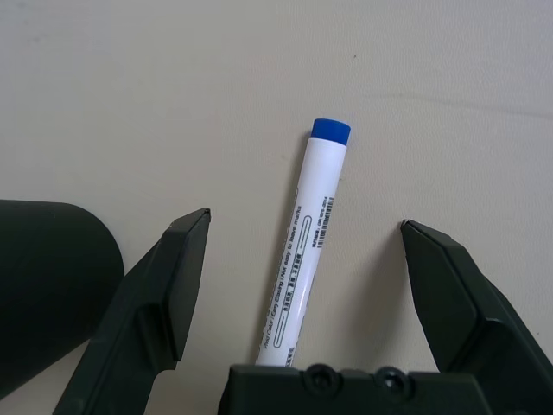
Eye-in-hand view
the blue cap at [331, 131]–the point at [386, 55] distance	3.9 cm
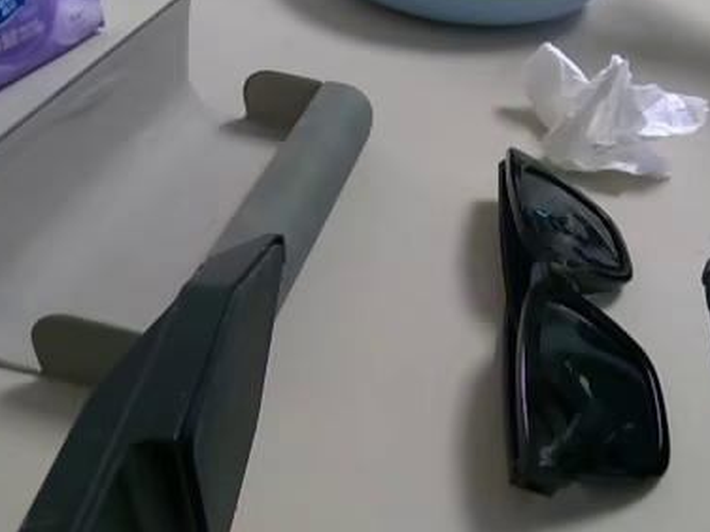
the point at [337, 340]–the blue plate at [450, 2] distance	23.7 cm
